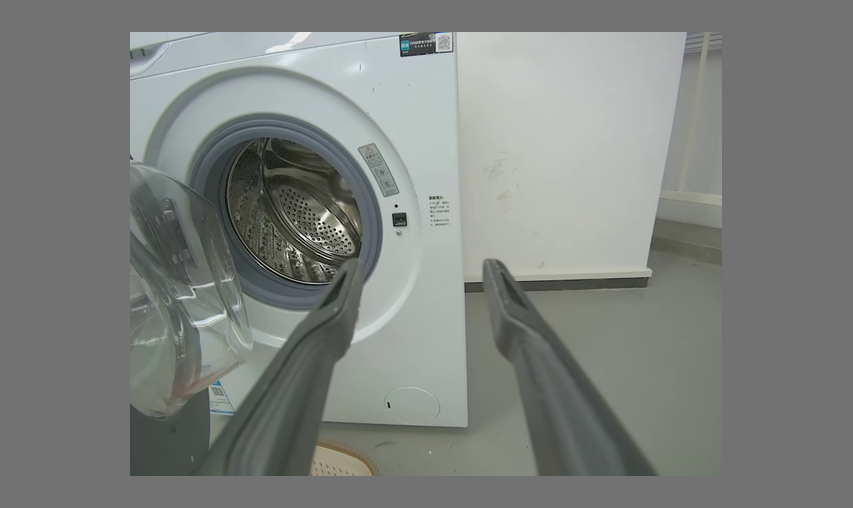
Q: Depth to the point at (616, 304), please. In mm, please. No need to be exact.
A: around 1064 mm
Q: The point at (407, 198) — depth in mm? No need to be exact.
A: around 480 mm
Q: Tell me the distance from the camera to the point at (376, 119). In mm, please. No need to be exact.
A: around 422 mm
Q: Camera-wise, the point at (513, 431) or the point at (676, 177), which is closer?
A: the point at (513, 431)
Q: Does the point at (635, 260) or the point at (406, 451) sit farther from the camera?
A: the point at (635, 260)
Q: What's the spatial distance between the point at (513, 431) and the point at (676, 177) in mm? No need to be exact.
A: around 1273 mm
